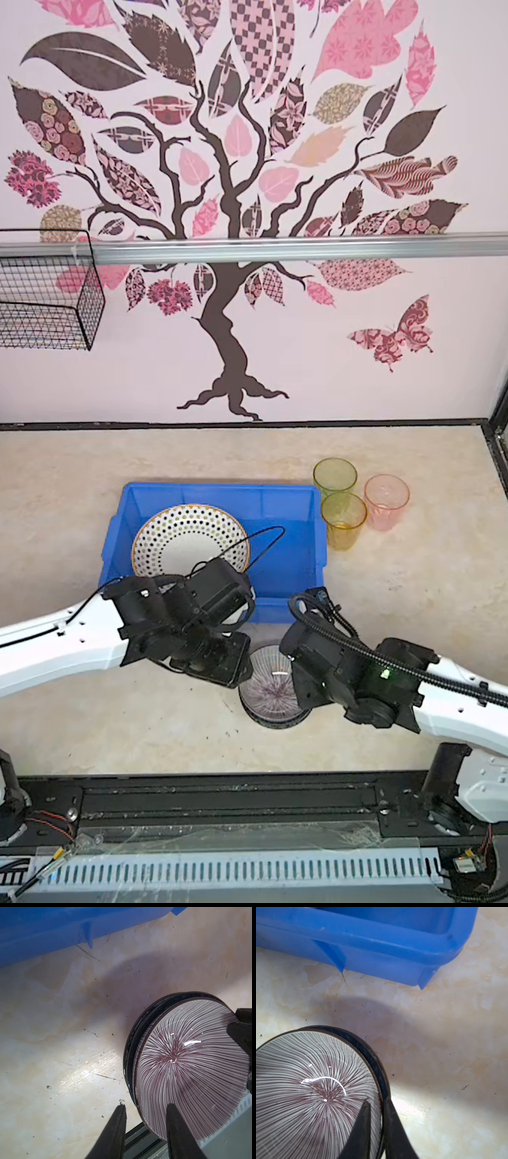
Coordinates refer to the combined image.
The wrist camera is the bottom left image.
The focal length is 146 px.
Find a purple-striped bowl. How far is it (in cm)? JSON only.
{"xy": [188, 1065], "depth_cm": 16.6}
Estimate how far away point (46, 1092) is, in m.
0.165
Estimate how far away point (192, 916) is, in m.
0.179
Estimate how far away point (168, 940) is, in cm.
17.5
